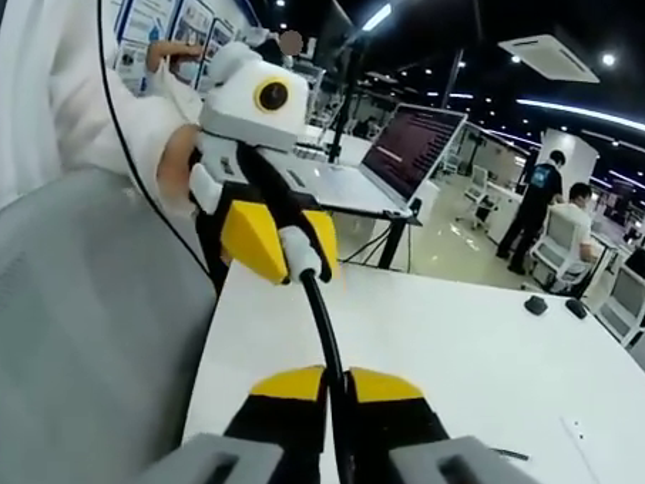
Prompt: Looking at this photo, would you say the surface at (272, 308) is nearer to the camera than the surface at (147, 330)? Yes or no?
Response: no

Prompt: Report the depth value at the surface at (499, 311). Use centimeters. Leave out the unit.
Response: 63.8

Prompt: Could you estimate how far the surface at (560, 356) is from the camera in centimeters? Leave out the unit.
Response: 49.9

